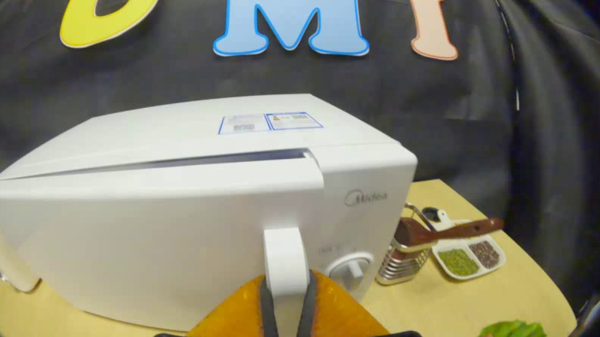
- Tell me the distance from the viewpoint to the dial at x=351, y=268. Report lengths in centimeters. No need to be exact.
- Looks like 18 cm.
- Tell me the distance from the viewpoint to the spot at pixel x=315, y=327. Report lengths in centimeters. No need to be exact.
- Looks like 8 cm.
- Tell me the distance from the viewpoint to the spot at pixel x=110, y=130. Report lengths in centimeters. No need to be exact.
- Looks like 20 cm.
- Tell me the distance from the viewpoint to the spot at pixel x=149, y=285. Report lengths in centimeters. No need to be exact.
- Looks like 15 cm.
- Tell me the distance from the viewpoint to the spot at pixel x=176, y=160. Report lengths in centimeters. No need to be exact.
- Looks like 14 cm.
- Tell me the distance from the viewpoint to the spot at pixel x=115, y=160. Report lengths in centimeters. No need to be exact.
- Looks like 14 cm.
